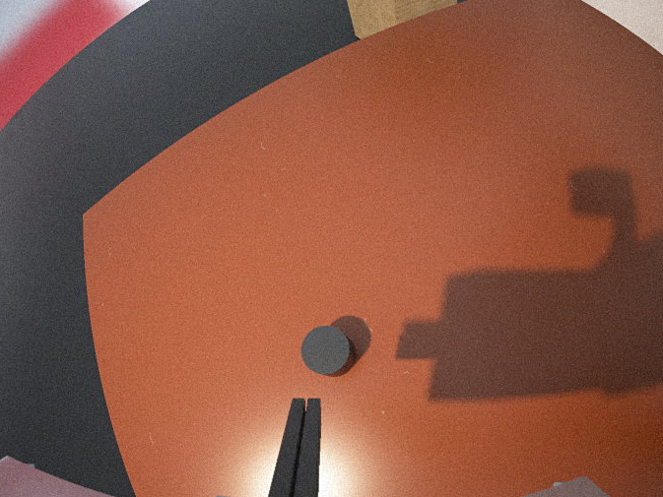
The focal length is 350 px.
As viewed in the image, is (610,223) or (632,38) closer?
(610,223)

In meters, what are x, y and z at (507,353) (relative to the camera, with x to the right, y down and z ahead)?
(0.114, 0.068, 0.199)

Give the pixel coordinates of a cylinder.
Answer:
[328, 351]

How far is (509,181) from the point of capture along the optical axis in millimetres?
248

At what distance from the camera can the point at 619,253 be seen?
0.201 meters

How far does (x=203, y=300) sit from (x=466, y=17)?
0.445 m

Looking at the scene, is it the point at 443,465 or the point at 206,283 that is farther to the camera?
the point at 206,283

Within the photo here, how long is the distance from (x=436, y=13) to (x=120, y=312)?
0.506m

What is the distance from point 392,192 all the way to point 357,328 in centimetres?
11.0

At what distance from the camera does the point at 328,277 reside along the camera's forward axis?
252 millimetres

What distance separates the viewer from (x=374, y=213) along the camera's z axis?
0.265 m

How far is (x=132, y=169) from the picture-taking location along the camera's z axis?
1.466m

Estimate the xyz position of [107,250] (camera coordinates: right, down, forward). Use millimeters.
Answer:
(-243, 2, 324)

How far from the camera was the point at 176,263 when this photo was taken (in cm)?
29.1

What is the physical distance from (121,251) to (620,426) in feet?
1.503

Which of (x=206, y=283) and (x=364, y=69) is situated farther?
(x=364, y=69)

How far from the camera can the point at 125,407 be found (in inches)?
9.60

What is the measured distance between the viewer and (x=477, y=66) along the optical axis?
1.016 ft
